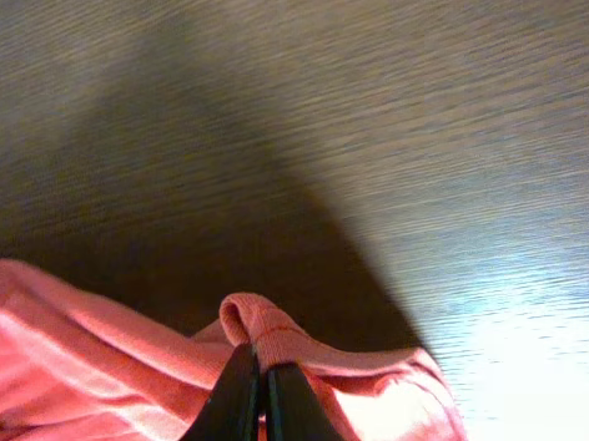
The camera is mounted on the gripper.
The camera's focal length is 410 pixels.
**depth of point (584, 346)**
Around 217 mm

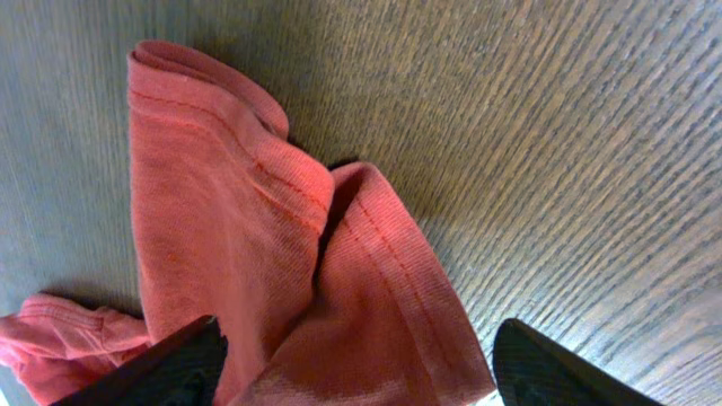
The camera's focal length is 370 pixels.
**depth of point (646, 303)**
Around 99 mm

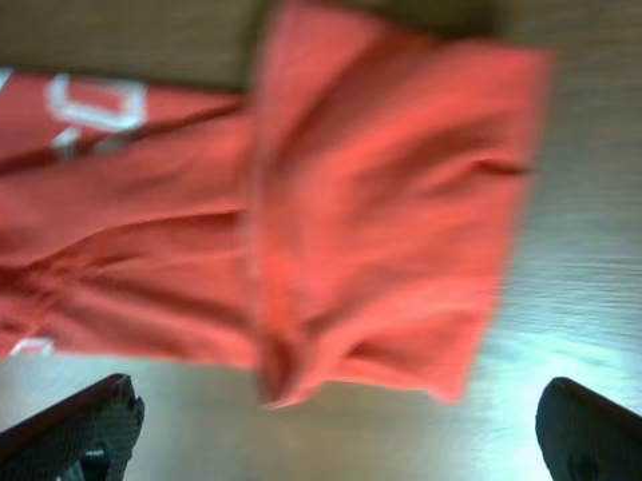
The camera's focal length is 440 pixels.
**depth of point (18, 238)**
Around 271 mm

